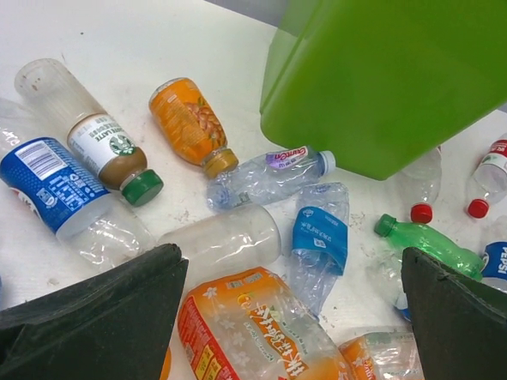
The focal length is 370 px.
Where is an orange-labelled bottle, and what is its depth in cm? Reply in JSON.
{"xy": [185, 117], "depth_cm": 41.4}
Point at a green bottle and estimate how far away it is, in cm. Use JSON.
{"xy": [407, 235], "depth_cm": 52.8}
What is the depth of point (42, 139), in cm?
33.5
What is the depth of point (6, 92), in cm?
38.7
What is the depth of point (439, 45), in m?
0.358
